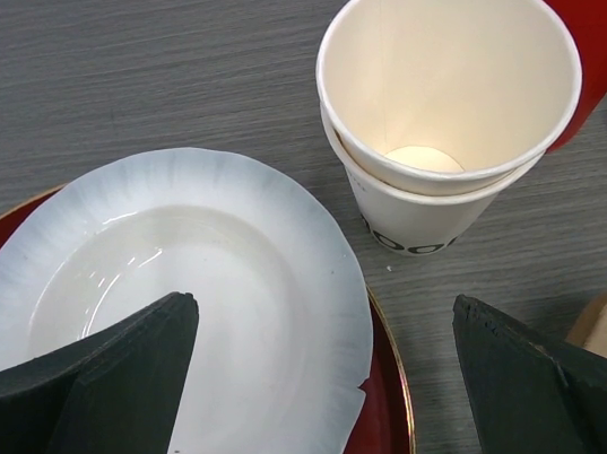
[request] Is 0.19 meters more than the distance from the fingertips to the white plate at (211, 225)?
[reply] Yes
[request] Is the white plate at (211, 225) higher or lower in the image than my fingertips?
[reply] Higher
